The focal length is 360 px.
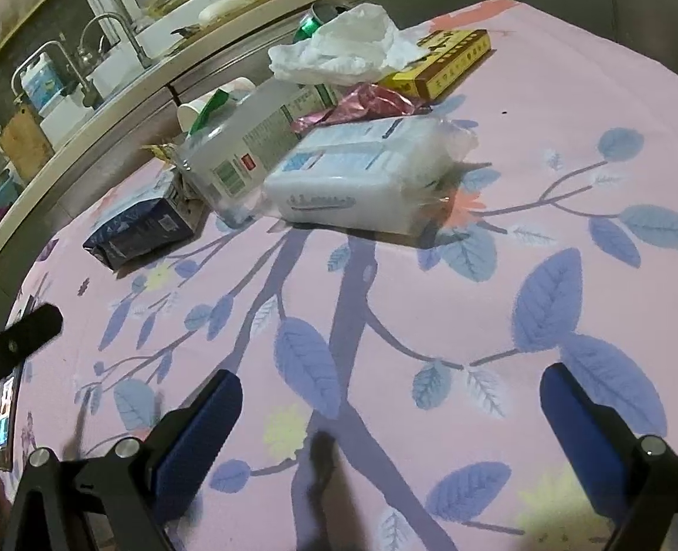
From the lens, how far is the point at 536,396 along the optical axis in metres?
0.112

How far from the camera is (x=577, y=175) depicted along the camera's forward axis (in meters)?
0.155

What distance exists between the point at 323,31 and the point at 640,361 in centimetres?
29.5

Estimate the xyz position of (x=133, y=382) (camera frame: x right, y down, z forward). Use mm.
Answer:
(-144, 72, 212)

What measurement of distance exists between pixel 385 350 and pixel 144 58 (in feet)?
3.785

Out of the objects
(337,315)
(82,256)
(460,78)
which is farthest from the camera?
(82,256)

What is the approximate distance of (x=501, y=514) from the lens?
9.5 cm

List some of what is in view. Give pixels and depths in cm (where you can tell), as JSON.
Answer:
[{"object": "crumpled tissue", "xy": [345, 47], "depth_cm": 23.6}, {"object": "yellow box", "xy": [438, 59], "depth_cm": 24.6}, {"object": "bench", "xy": [650, 118], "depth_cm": 14.9}, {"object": "white wipes pack", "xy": [368, 171], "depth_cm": 16.3}, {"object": "clear plastic bottle", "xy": [245, 147]}]

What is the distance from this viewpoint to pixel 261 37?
0.604 metres

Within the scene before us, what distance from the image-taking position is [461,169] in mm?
192

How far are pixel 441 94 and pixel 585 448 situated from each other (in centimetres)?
26.8

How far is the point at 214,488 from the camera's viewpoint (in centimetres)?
14.6

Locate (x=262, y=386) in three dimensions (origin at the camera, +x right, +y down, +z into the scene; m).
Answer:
(-0.038, 0.054, 0.168)

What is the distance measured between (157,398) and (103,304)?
15.9cm

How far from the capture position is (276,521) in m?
0.126

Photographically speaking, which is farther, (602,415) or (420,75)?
(420,75)

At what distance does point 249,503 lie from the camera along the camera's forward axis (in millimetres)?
135

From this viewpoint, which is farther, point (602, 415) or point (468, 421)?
point (468, 421)
